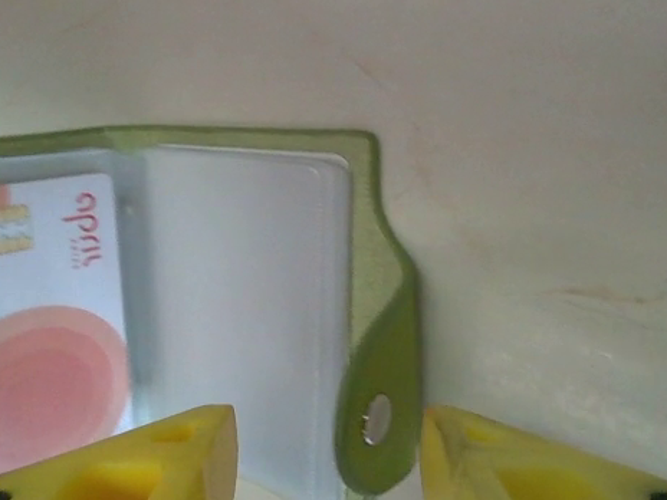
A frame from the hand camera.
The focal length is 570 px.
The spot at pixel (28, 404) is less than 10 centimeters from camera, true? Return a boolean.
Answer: false
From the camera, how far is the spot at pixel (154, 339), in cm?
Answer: 18.3 centimeters
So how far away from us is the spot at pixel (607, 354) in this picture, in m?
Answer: 0.112 meters
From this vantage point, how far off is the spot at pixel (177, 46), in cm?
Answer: 15.3 centimeters
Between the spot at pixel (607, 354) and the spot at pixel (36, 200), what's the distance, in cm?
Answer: 13.9 centimeters
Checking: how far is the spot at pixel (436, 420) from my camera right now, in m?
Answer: 0.085 meters
